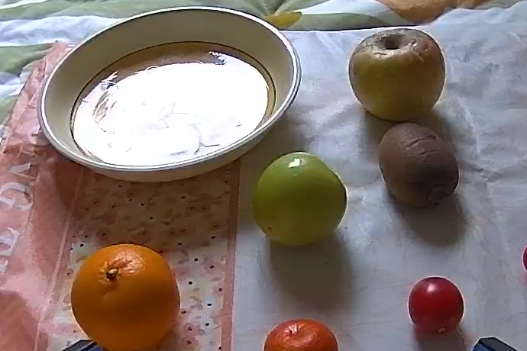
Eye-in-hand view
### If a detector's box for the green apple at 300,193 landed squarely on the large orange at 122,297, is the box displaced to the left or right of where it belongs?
left

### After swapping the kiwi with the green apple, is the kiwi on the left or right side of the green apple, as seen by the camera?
left

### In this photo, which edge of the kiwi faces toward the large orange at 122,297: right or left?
left

